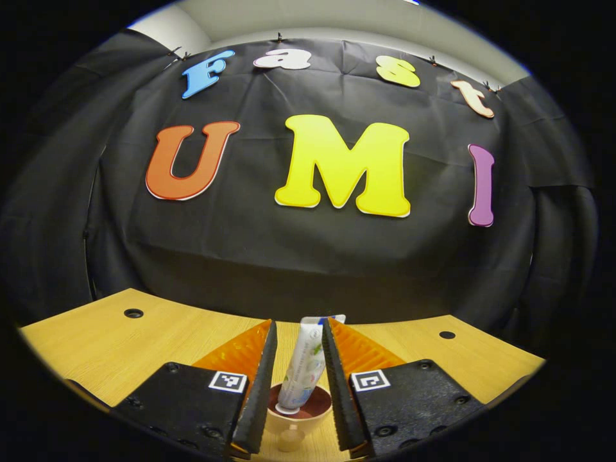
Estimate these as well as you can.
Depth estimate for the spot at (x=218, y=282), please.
The spot at (x=218, y=282) appears at a camera distance of 46.0 cm.
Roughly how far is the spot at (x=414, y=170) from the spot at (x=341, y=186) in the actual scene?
Taking depth into account, the spot at (x=414, y=170) and the spot at (x=341, y=186) are 22.0 cm apart.
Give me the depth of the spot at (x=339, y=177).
The spot at (x=339, y=177) lies at roughly 48.3 cm from the camera.
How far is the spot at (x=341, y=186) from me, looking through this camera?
Seen from the camera, the spot at (x=341, y=186) lies at a depth of 48.4 cm.
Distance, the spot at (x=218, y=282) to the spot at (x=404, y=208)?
A straight line from the spot at (x=218, y=282) to the spot at (x=404, y=208) would be 51.7 cm long.
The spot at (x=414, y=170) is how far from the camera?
The distance between the camera and the spot at (x=414, y=170) comes out to 48.7 cm.
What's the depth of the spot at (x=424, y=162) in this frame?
From the lens, the spot at (x=424, y=162) is about 48.9 cm away.
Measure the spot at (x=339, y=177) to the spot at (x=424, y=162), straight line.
The direct distance between the spot at (x=339, y=177) and the spot at (x=424, y=162) works out to 26.6 cm.
